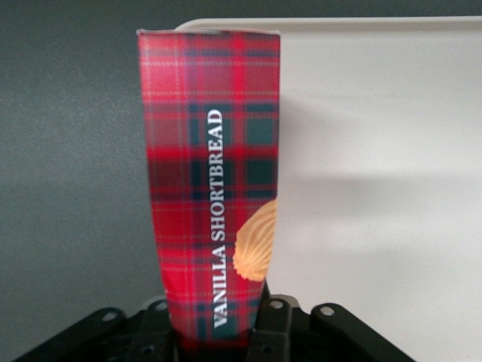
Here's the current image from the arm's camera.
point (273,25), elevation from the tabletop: 0.0 cm.
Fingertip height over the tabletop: 4.5 cm.
